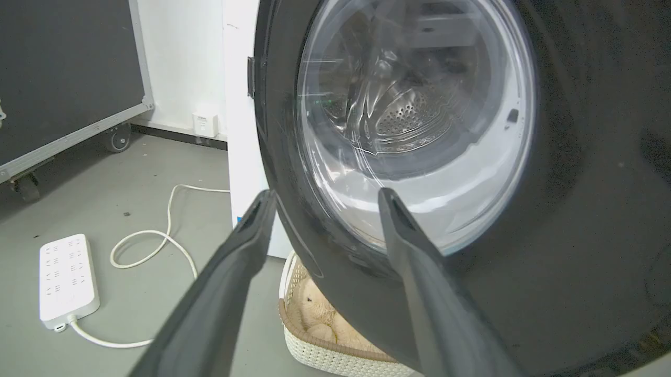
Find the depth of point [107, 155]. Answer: About 1001 millimeters
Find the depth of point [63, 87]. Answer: About 701 millimeters
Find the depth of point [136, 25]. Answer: About 886 millimeters
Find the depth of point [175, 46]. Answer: About 937 millimeters
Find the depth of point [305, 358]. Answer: About 466 millimeters
